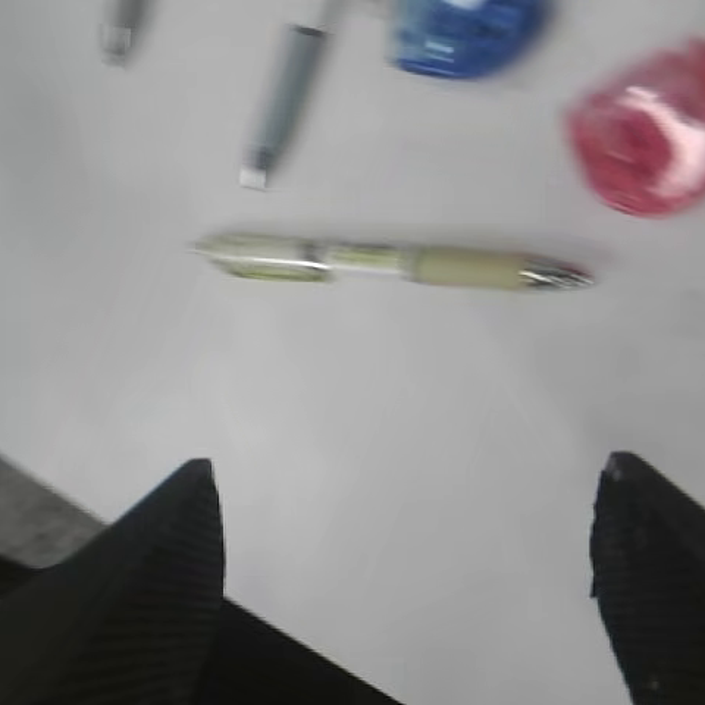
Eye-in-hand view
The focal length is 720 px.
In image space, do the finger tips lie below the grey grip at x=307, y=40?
Yes.
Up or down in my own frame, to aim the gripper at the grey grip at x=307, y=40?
You'd move up.
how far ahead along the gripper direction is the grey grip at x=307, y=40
Around 0.143 meters forward.
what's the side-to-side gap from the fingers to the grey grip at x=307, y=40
That's 0.026 meters left.
